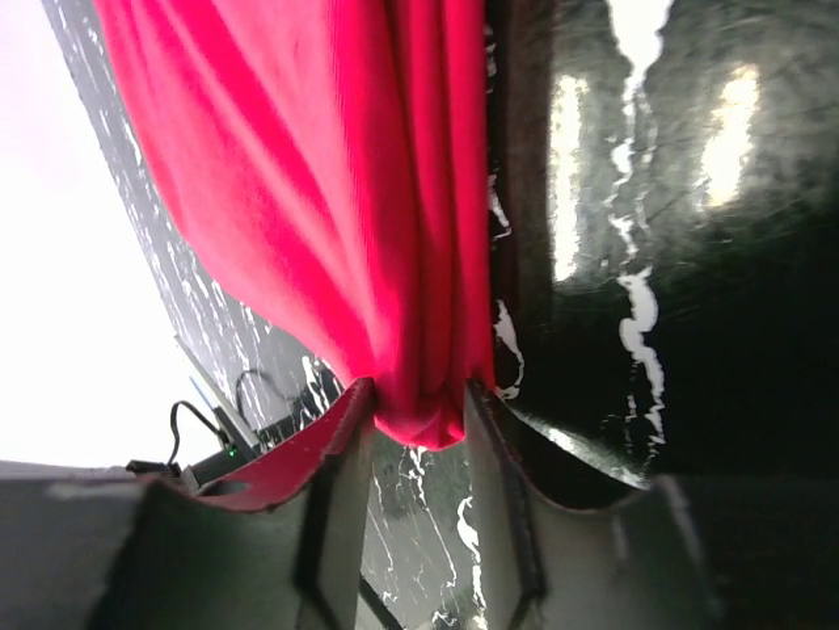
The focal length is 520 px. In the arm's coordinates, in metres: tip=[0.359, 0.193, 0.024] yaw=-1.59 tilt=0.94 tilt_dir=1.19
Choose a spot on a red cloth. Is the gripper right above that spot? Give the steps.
Red cloth: at (310, 130)
Where the gripper would land: (418, 387)
Offset right in the picture ≈ -0.031 m
Offset up in the picture ≈ 0.067 m
Picture right, in the arm's axes = (cos(yaw), sin(yaw)) = (cos(-1.59), sin(-1.59)) = (-0.019, -1.000)
Picture up, in the arm's axes = (-sin(yaw), cos(yaw)) = (1.000, -0.019)
Move = offset right × picture right + offset up × picture up = -0.031 × (-0.019, -1.000) + 0.067 × (1.000, -0.019) = (0.068, 0.030) m
Target = tip + move = (0.359, 0.193) + (0.068, 0.030) = (0.427, 0.223) m
Distance to move = √(0.068² + 0.030²) = 0.074 m
Lined up (within 0.02 m)? 0.074 ≥ 0.02, so no
